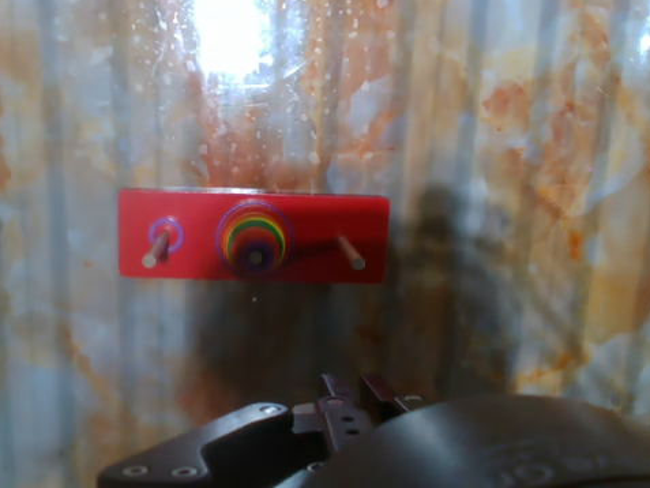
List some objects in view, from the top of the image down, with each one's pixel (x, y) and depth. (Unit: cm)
1. red peg board: [311, 224], 40.8 cm
2. colorful stacking ring: [252, 237], 35.9 cm

